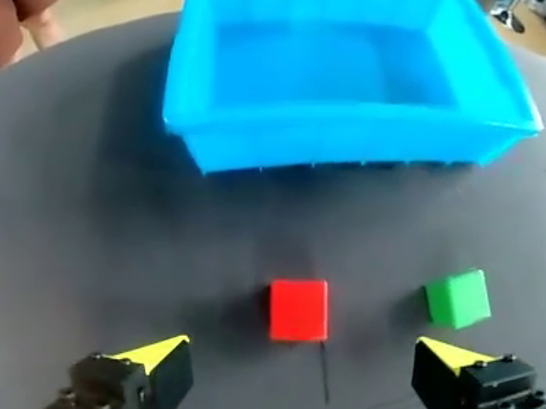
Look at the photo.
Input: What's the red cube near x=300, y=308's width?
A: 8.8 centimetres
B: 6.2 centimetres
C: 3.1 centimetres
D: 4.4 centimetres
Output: C: 3.1 centimetres
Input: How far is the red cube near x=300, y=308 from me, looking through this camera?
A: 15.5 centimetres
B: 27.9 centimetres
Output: A: 15.5 centimetres
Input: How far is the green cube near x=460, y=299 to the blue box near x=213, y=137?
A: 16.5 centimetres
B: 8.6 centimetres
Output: A: 16.5 centimetres
